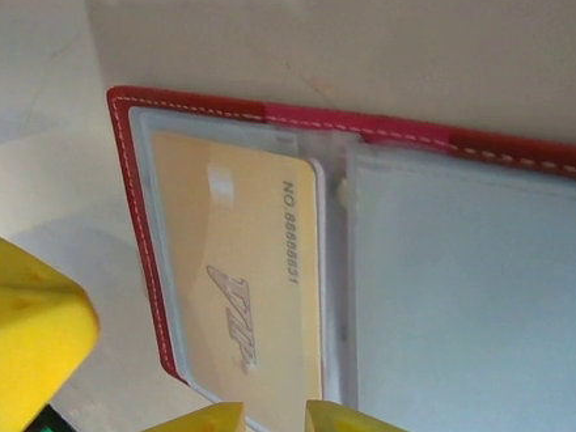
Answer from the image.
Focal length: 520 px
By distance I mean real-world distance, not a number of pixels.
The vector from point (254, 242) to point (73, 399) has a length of 248 millimeters.
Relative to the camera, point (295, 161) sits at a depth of 107 millimeters.
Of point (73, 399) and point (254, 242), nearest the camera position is point (254, 242).
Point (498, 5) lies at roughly 78 millimeters from the camera.
